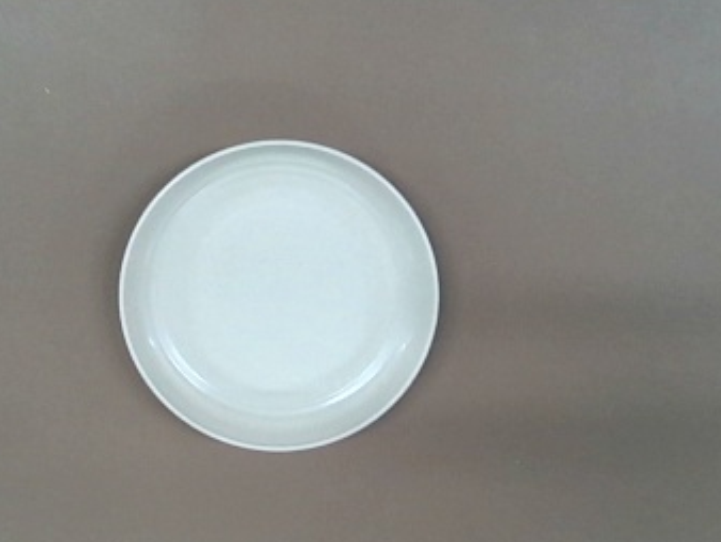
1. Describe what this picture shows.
An empty, pale round plate with a raised rim sits on a plain brownish-grey surface.
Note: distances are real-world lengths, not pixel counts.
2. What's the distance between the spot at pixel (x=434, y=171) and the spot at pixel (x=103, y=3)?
8.9 in
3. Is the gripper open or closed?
The gripper can't be seen in this picture, so there's no way to tell.
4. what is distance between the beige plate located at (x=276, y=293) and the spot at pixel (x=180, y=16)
7.1 in
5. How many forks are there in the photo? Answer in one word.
Zero
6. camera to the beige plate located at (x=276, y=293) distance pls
20.9 in
